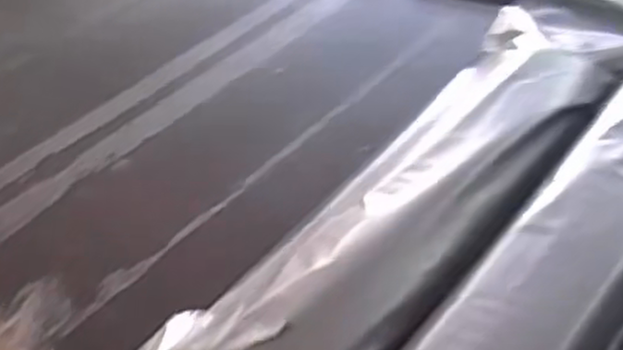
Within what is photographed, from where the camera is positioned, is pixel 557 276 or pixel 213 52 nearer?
pixel 557 276

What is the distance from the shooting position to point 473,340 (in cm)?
55.4

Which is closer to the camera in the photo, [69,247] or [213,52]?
[69,247]

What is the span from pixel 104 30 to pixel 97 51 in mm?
41

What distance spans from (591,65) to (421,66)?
0.642 ft

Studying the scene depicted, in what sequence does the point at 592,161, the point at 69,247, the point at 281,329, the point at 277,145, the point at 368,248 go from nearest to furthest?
the point at 281,329 < the point at 368,248 < the point at 592,161 < the point at 69,247 < the point at 277,145

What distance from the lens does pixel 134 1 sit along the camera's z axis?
1025 millimetres

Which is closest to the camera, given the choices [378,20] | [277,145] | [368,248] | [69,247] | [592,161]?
[368,248]

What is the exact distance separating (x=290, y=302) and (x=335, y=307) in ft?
0.111

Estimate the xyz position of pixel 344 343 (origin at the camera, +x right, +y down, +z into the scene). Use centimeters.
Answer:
(2.3, 12.4, 55.4)

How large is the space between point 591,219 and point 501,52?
27.7 centimetres

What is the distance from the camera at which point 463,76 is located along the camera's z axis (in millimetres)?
846

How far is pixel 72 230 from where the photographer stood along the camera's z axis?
0.773 meters

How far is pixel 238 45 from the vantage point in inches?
38.08

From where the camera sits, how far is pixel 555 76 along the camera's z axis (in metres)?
0.779

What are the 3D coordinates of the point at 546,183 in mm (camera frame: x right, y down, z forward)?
(210, 6, 680)

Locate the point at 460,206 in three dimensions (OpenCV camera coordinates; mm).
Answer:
(127, 26, 647)

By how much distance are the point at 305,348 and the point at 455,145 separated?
248 millimetres

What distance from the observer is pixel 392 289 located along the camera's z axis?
589 millimetres

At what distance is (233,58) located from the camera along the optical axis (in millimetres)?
951

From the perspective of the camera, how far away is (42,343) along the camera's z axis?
2.188 ft

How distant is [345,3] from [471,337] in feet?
1.944

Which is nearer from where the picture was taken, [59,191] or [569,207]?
[569,207]
